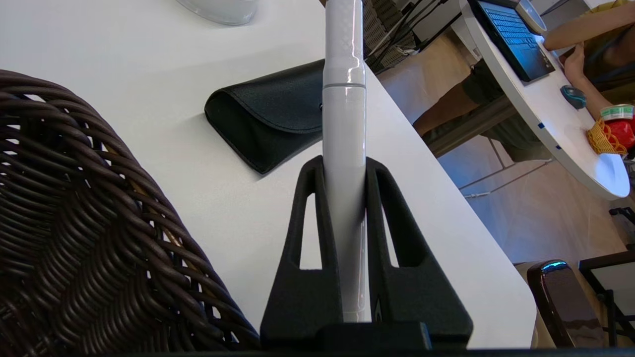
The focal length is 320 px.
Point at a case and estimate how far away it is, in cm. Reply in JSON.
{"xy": [267, 119], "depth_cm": 25.5}
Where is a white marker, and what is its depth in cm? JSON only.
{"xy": [344, 114], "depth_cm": 11.5}
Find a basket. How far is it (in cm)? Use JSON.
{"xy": [74, 198], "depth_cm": 12.3}
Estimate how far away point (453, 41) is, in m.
3.095
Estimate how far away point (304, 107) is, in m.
0.288
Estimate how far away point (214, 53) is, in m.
0.302
